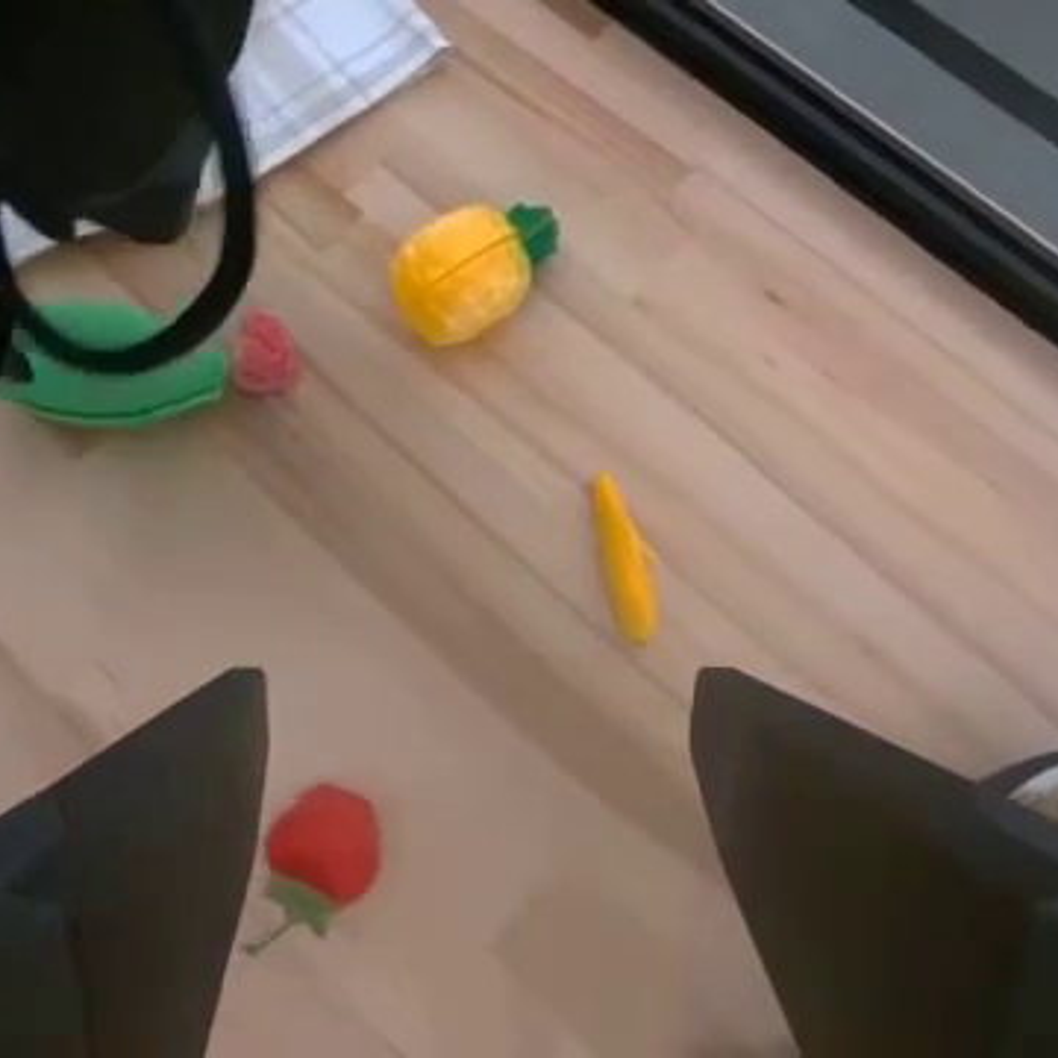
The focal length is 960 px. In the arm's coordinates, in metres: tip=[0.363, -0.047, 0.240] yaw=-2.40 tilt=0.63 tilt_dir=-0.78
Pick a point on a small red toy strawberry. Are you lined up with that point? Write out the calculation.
Small red toy strawberry: at (324, 836)
Going straight down, the gripper lands at: (455, 768)
Gap right in the image ≈ -0.045 m
Gap up in the image ≈ -0.022 m
Image right, in the arm's axes = (cos(yaw), sin(yaw)) = (cos(-2.40), sin(-2.40)) = (-0.737, -0.675)
Image up, in the arm's axes = (-sin(yaw), cos(yaw)) = (0.675, -0.737)
Move = gap right × image right + gap up × image up = -0.045 × (-0.737, -0.675) + (-0.022) × (0.675, -0.737) = (0.018, 0.047) m
Target = tip + move = (0.363, -0.047) + (0.018, 0.047) = (0.381, 0.000) m
Distance to move = √(0.018² + 0.047²) = 0.050 m
Lined up (within 0.02 m)? 0.050 ≥ 0.02, so no
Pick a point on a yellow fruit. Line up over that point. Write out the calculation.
Yellow fruit: at (465, 260)
Going straight down, the gripper lands at: (455, 768)
Gap right in the image ≈ 0.004 m
Gap up in the image ≈ 0.188 m
Image right, in the arm's axes = (cos(yaw), sin(yaw)) = (cos(-2.40), sin(-2.40)) = (-0.737, -0.675)
Image up, in the arm's axes = (-sin(yaw), cos(yaw)) = (0.675, -0.737)
Move = gap right × image right + gap up × image up = 0.004 × (-0.737, -0.675) + 0.188 × (0.675, -0.737) = (0.124, -0.141) m
Target = tip + move = (0.363, -0.047) + (0.124, -0.141) = (0.487, -0.188) m
Distance to move = √(0.124² + (-0.141)²) = 0.188 m
Lined up before moving (within 0.02 m)? 0.188 ≥ 0.02, so no
